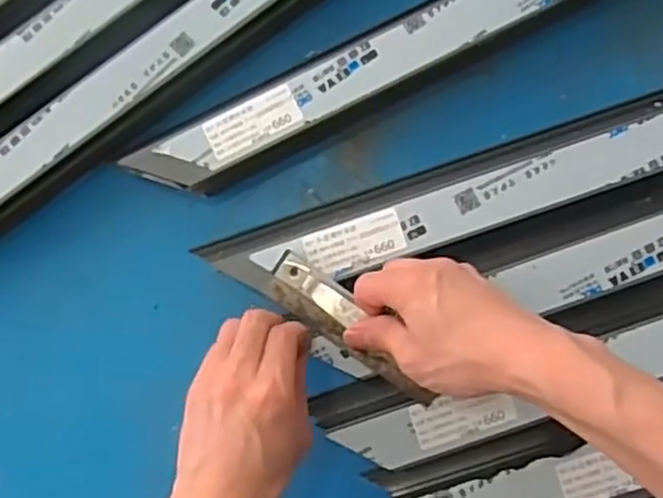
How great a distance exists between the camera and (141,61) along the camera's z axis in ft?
1.829

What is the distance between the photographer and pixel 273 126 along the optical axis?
0.541 meters

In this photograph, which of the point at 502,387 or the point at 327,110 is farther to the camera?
the point at 327,110

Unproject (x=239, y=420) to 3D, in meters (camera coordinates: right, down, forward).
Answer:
(-0.053, 0.100, 0.441)

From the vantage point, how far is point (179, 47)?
0.557 m

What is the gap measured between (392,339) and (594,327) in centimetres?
15.7

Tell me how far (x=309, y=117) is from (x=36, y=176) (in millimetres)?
210

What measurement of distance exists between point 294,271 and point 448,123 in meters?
0.174

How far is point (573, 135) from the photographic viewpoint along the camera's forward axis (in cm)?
53.9

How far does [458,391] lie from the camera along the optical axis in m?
0.423

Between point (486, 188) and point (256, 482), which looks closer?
point (256, 482)

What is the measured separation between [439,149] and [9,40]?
340mm

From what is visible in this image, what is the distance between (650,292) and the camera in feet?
1.674

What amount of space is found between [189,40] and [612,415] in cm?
39.4

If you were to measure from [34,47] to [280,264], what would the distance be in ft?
0.850

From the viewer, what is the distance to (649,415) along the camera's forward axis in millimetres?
354

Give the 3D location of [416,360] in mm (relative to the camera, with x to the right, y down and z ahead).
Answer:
(50, 64, 429)

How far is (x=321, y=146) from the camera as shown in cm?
57.9

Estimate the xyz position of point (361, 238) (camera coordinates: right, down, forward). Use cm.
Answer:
(2.2, -0.8, 52.8)

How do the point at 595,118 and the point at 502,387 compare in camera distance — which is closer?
the point at 502,387

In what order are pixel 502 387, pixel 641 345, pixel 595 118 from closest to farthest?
pixel 502 387, pixel 641 345, pixel 595 118

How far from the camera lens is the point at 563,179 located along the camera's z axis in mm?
517

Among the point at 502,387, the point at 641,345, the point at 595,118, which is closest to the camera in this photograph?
the point at 502,387
